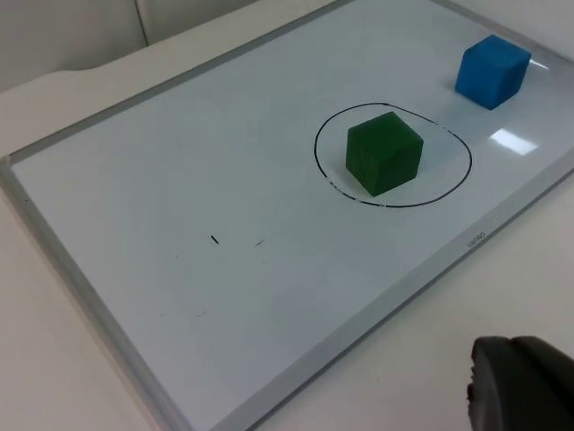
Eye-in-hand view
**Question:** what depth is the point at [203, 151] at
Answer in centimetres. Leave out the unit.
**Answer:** 58.4

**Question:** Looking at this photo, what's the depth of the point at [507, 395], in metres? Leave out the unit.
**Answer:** 0.093

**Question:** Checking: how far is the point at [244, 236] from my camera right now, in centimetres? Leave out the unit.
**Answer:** 50.3

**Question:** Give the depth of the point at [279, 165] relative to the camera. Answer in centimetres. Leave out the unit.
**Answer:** 56.4

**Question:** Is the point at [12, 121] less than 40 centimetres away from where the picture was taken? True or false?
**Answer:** False

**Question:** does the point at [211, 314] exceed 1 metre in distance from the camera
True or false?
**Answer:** False

